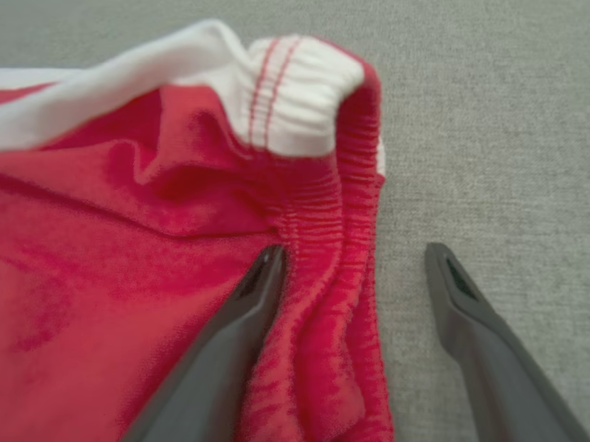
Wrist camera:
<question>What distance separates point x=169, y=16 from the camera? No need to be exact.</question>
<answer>Along the camera's viewing axis, point x=169, y=16 is 216mm out.</answer>
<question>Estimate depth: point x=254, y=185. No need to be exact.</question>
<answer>Relative to the camera, point x=254, y=185 sits at a depth of 94mm.</answer>
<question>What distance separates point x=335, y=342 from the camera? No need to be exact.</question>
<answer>The range from the camera to point x=335, y=342 is 82mm.</answer>
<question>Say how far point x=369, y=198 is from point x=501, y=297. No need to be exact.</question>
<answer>The segment joining point x=369, y=198 and point x=501, y=297 has a length of 45mm.</answer>
